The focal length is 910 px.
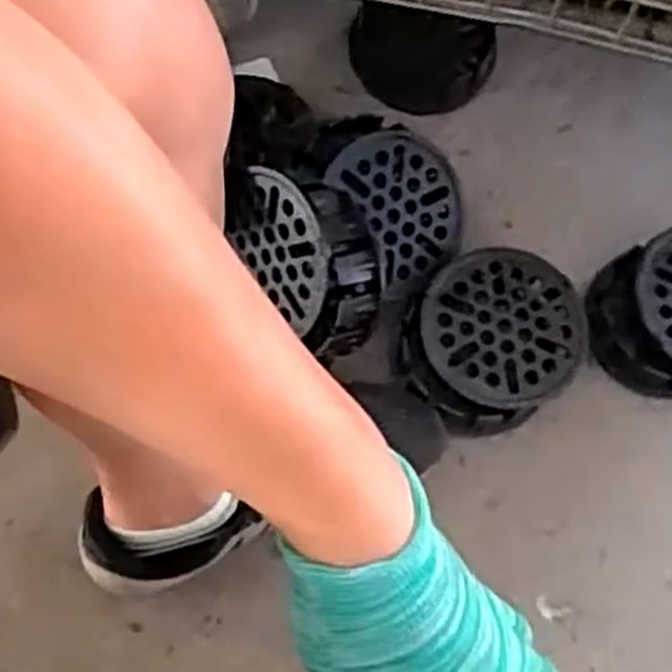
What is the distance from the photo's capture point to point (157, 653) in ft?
2.293

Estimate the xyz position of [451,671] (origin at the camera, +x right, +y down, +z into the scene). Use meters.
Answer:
(0.044, 0.128, 0.346)

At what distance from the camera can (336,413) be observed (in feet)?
1.016

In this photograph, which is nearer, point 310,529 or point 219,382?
point 219,382

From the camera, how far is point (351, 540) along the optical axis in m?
0.315

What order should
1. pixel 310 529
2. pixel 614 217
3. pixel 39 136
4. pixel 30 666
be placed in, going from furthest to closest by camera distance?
1. pixel 614 217
2. pixel 30 666
3. pixel 310 529
4. pixel 39 136

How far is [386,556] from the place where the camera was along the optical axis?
326mm

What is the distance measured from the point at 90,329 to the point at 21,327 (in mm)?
19

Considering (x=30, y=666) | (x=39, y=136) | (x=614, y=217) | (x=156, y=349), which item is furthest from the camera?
(x=614, y=217)

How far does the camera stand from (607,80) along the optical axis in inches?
33.43

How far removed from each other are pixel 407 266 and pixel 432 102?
182 mm

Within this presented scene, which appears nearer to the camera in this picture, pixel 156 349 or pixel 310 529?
pixel 156 349

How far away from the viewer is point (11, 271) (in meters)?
0.241

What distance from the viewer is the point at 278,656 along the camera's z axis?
0.698 meters

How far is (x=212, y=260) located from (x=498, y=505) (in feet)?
1.668

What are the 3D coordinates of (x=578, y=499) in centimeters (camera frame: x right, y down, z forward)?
(19.7, 13.3, 74.0)

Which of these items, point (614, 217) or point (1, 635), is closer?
point (1, 635)

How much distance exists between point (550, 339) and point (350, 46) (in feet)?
1.060

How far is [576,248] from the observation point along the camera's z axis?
0.804m

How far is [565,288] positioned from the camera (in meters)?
0.746

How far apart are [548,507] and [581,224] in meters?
0.255

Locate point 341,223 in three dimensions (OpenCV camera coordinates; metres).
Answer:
(0.004, -0.082, 0.663)

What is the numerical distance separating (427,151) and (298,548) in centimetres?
49.3
